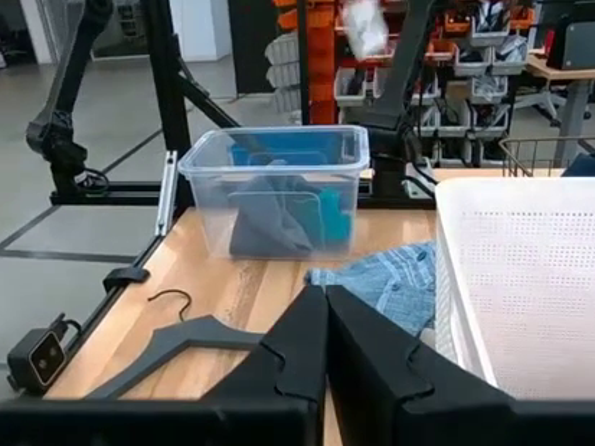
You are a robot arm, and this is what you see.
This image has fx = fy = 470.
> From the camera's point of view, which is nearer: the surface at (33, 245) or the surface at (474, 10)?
The surface at (474, 10).
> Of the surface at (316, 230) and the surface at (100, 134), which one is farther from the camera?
The surface at (100, 134).
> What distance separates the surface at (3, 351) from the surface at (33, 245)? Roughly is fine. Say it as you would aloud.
Eighty-nine centimetres.
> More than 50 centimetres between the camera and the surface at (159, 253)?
Yep.
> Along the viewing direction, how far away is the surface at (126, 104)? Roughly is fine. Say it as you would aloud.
Four hundred eighty-eight centimetres.
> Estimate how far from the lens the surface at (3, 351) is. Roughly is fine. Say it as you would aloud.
One hundred seventy-two centimetres.
